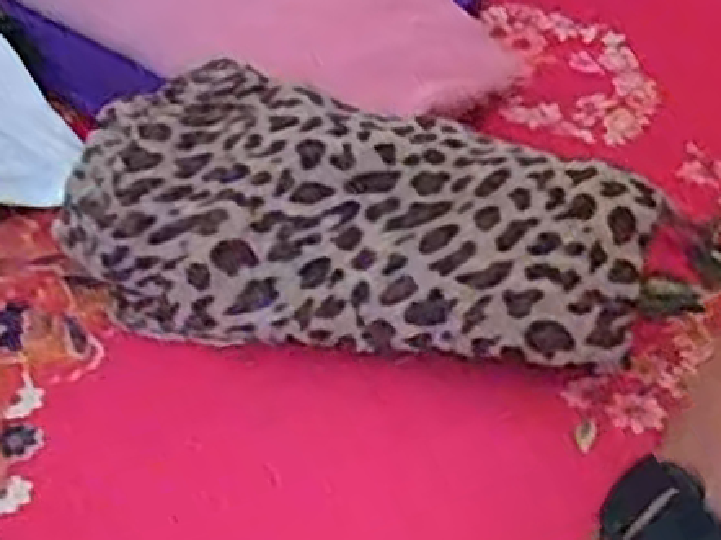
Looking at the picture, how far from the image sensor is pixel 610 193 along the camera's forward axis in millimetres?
540

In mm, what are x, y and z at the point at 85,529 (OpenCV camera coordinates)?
(-110, 104, 474)

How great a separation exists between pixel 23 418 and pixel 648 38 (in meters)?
0.62

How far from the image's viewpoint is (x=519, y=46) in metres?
0.78

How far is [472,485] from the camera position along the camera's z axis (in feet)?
1.63

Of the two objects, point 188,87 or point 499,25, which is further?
point 499,25

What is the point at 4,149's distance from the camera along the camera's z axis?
58.8 cm

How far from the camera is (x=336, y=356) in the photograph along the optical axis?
534 mm

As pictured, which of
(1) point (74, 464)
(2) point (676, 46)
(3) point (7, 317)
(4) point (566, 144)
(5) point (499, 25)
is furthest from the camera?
(2) point (676, 46)

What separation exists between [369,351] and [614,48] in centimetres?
34.9

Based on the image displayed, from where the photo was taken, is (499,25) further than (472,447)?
Yes

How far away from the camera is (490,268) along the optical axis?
1.710ft

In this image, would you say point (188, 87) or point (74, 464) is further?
point (188, 87)

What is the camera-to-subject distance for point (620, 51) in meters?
0.78

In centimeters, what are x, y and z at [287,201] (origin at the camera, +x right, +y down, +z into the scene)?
(-3.4, -3.2, 54.6)

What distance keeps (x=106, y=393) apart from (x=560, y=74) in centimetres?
37.8

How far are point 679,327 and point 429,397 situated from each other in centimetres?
13.0

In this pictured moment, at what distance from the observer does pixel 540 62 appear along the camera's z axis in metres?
0.77

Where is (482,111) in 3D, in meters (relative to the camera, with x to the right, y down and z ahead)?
(0.071, -0.093, 0.688)

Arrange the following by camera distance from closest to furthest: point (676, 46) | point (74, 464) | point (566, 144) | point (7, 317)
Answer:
point (74, 464), point (7, 317), point (566, 144), point (676, 46)

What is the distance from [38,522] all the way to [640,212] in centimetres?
29.3

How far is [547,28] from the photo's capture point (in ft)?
2.60

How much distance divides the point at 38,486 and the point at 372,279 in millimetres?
167
